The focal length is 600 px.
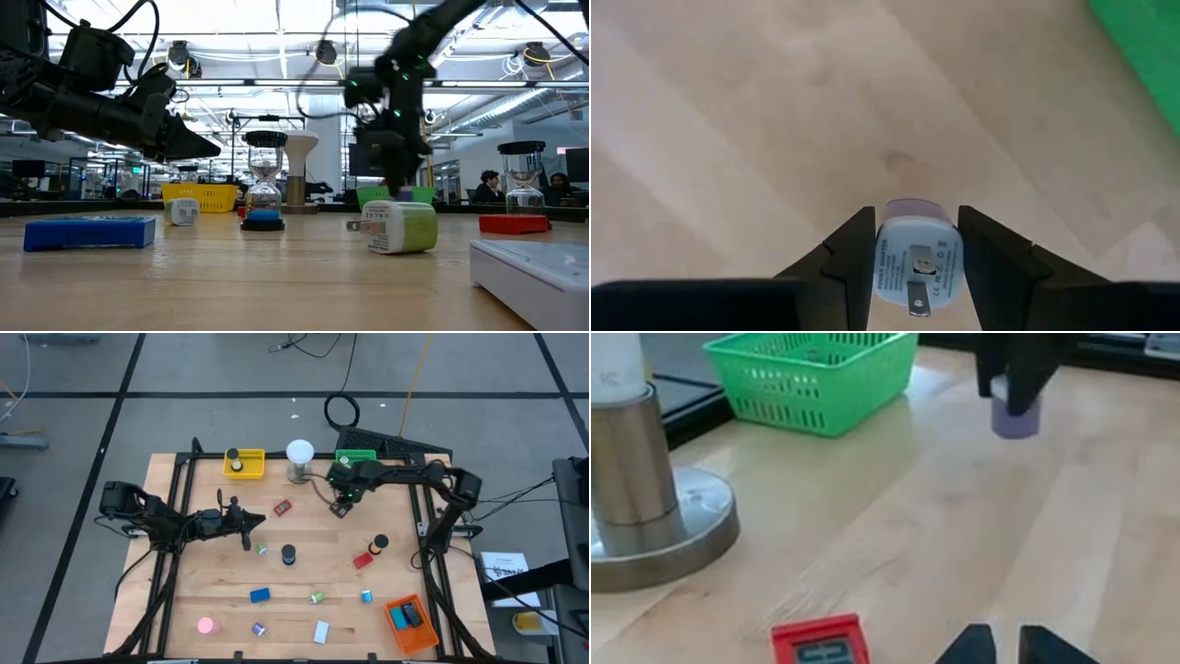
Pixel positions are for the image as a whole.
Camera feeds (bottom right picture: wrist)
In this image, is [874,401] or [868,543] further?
[874,401]

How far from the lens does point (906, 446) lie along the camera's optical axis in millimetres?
429

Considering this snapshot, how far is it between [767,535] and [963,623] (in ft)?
0.406

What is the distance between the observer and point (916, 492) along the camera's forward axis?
36.9 centimetres

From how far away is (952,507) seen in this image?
35.1 cm

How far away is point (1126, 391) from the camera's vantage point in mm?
531

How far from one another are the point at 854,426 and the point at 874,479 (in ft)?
0.273

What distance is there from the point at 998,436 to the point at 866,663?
0.854ft

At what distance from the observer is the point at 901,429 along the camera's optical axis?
45.6cm

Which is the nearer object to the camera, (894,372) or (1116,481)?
(1116,481)

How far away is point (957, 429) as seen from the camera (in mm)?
455

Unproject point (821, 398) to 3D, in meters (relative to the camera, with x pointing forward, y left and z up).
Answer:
(0.419, 0.042, 0.068)

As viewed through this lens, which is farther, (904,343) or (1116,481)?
(904,343)

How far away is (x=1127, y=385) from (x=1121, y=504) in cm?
24.1

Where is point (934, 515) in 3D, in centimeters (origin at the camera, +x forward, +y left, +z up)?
(34.1, -2.9, -1.0)

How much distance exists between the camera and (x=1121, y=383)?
55.2 cm

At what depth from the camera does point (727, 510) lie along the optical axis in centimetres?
31.9

